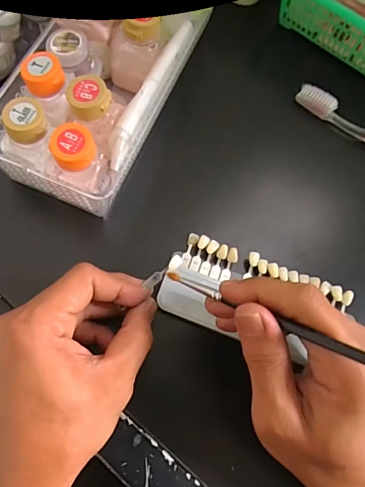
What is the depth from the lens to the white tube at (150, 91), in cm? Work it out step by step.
Edge pixels: (187, 21), (109, 166)
Physical span across the line of sight: about 12.9 cm
Apparent span = sqrt((187 - 109)^2 + (166 - 21)^2) = 165 px
Focal length: about 390 px
Distance = focal length * physical span / apparent span = 390 * 12.9 / 165 = 30.5 cm
